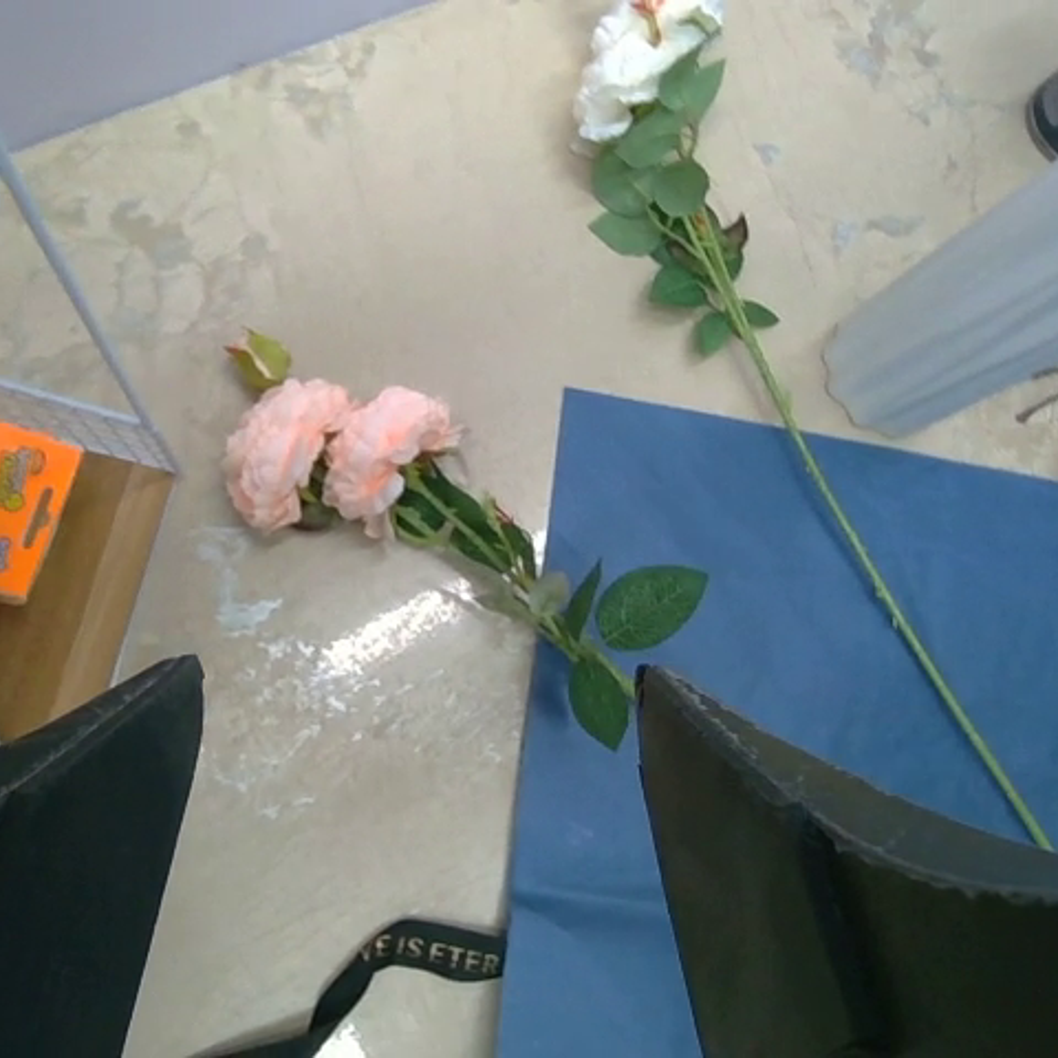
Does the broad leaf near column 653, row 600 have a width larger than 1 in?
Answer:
yes
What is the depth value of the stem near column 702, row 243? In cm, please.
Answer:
49.5 cm, roughly.
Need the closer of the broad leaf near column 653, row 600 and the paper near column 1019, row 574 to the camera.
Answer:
Closer: the broad leaf
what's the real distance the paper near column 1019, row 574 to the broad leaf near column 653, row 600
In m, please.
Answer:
Close to 0.280 m.
